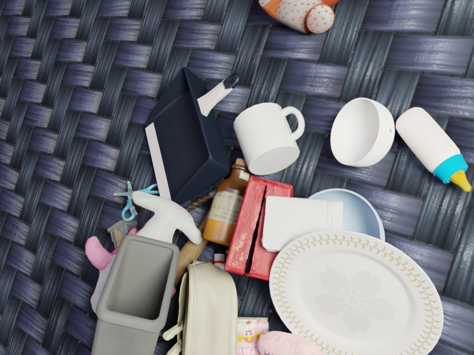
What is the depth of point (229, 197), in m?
0.868
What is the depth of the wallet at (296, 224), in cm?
73.8
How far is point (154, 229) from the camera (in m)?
0.892
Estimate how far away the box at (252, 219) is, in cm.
81.8
